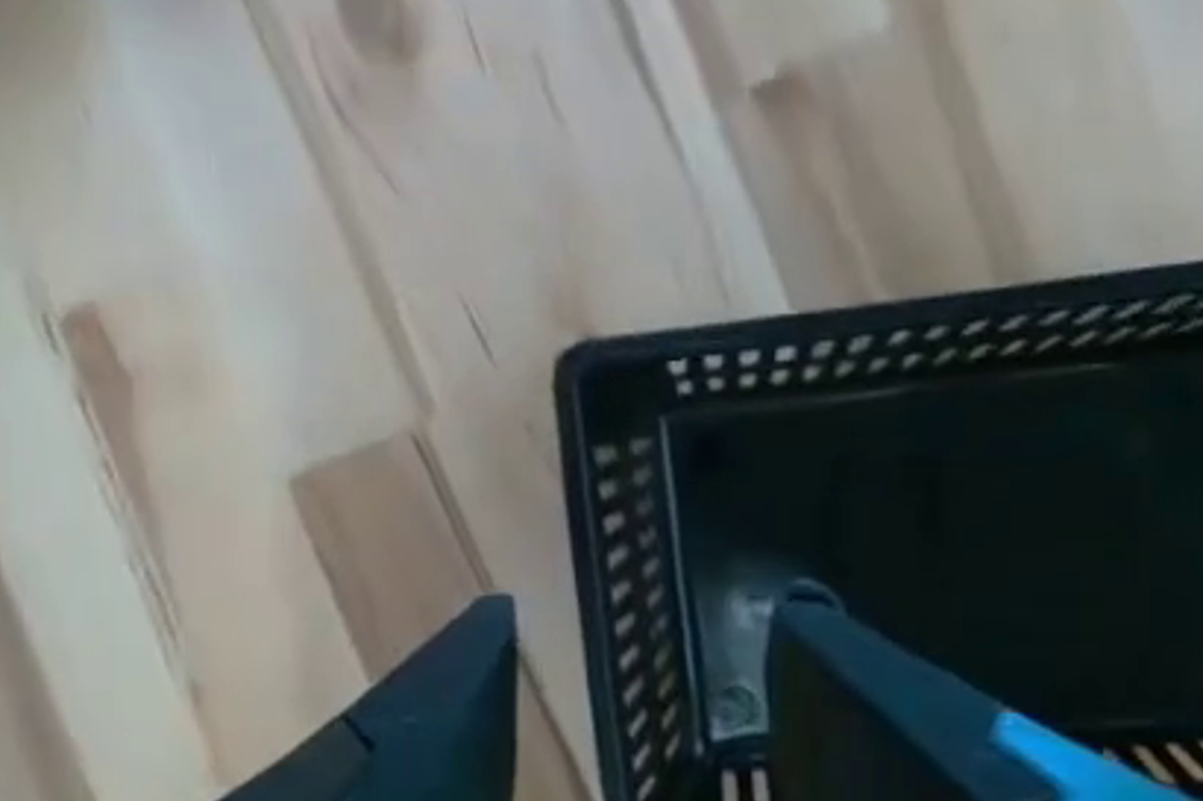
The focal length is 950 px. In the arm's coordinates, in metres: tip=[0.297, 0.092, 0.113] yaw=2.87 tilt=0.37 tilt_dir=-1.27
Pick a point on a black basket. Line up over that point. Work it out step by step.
Black basket: pixel (1110, 479)
Going straight down, the gripper lands at: (711, 521)
Error right in the picture ≈ 0.088 m
Error up in the picture ≈ 0.011 m
Picture right, in the arm's axes = (cos(yaw), sin(yaw)) = (cos(2.87), sin(2.87)) = (-0.963, 0.268)
Picture up, in the arm's axes = (-sin(yaw), cos(yaw)) = (-0.268, -0.963)
Move = error right · picture right + error up · picture up = 0.088 · (-0.963, 0.268) + 0.011 · (-0.268, -0.963) = (-0.088, 0.013) m
New position = tip + move = (0.297, 0.092) + (-0.088, 0.013) = (0.209, 0.105) m
Distance to move = √((-0.088)² + 0.013²) = 0.089 m
Already lined up (within 0.02 m)? 0.089 ≥ 0.02, so no
